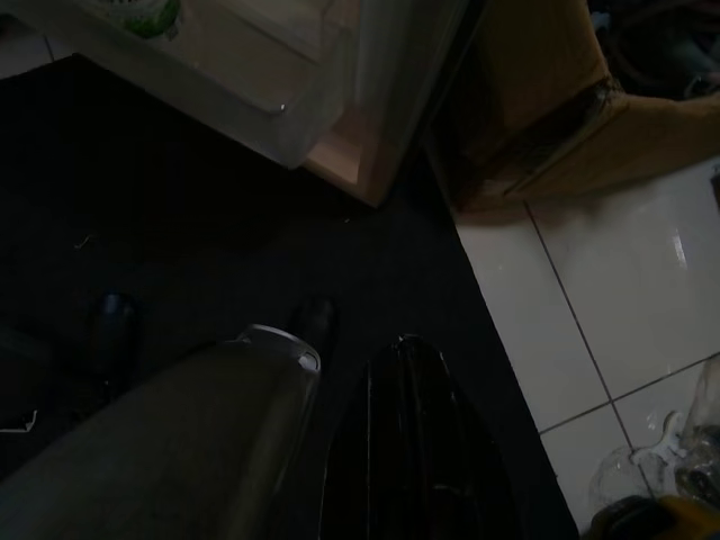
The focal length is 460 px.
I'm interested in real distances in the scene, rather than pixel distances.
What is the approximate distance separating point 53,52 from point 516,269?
0.726 m

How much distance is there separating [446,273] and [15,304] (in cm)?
58.0

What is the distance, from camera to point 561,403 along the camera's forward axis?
2.139 ft

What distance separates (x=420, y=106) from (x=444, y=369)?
26.4 cm

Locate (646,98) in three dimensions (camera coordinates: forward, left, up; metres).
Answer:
(0.315, -0.198, 0.115)

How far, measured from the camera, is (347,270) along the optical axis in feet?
2.095

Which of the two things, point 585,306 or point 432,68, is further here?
point 585,306

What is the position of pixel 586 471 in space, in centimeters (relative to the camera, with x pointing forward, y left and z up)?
(64.2, -32.0, -29.5)

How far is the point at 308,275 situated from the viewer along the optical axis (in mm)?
633

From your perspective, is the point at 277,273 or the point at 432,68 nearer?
the point at 432,68

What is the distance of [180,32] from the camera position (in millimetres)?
273

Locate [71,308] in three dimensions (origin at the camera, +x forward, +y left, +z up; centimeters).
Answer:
(59.8, 38.4, -5.9)

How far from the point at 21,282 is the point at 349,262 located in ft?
1.424

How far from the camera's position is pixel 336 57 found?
25.2cm

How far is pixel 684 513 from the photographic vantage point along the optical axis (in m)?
0.600

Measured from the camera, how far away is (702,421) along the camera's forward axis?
0.651m

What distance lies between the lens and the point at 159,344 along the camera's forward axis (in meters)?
0.605

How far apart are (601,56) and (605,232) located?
44.0 centimetres

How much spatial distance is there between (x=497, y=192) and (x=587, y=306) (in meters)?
0.242

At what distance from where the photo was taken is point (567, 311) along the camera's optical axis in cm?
66.9
